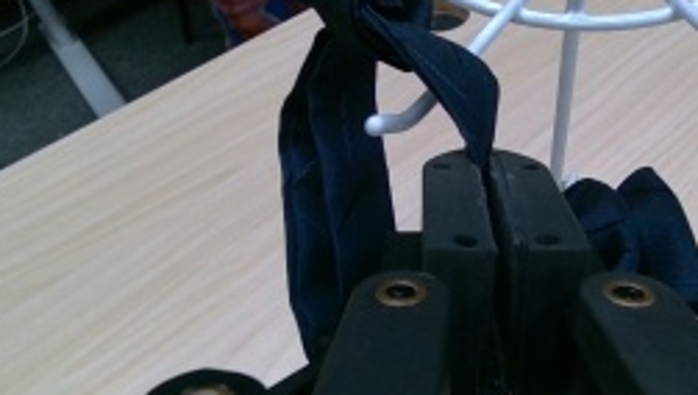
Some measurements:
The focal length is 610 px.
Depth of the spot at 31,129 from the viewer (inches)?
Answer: I'd estimate 60.4 in.
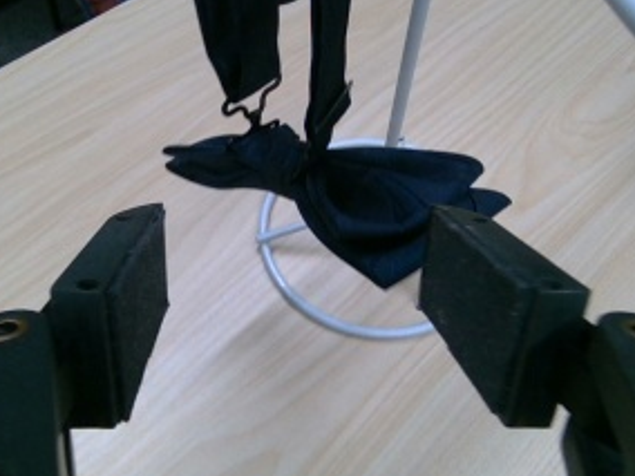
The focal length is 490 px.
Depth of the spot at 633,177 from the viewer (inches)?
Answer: I'd estimate 12.9 in.
